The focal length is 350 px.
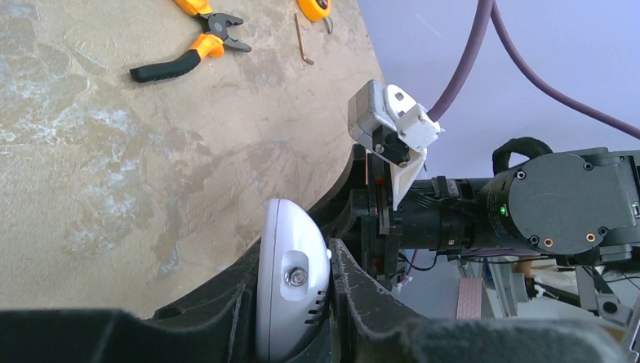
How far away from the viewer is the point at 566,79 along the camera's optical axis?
60.2cm

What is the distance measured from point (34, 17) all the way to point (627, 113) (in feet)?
2.590

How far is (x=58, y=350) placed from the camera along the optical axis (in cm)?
3.0

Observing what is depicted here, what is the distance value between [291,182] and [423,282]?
1.357ft

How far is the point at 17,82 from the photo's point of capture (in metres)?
0.185

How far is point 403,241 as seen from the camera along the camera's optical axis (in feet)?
0.871

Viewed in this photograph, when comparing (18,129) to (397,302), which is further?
(18,129)

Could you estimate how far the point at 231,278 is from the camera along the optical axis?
96mm

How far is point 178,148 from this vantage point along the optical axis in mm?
261

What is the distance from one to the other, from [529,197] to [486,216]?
4.3 centimetres

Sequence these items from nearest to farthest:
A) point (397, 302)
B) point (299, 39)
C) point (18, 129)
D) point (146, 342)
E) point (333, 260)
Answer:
point (146, 342)
point (397, 302)
point (333, 260)
point (18, 129)
point (299, 39)

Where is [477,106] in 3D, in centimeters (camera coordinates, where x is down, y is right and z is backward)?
(-14.5, 30.8, -68.2)

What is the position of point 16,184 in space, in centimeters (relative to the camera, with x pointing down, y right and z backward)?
(0.1, -15.4, -17.7)

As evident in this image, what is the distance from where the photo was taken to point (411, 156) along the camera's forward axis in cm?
21.7

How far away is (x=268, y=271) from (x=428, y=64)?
2.227 feet

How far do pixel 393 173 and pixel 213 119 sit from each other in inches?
6.26

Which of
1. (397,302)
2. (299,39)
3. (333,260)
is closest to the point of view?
(397,302)

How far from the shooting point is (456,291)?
846mm

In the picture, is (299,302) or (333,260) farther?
(333,260)

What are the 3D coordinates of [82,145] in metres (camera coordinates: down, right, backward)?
(-0.021, -0.140, -0.206)

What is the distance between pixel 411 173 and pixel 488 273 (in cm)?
126.4

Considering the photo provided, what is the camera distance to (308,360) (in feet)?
1.124
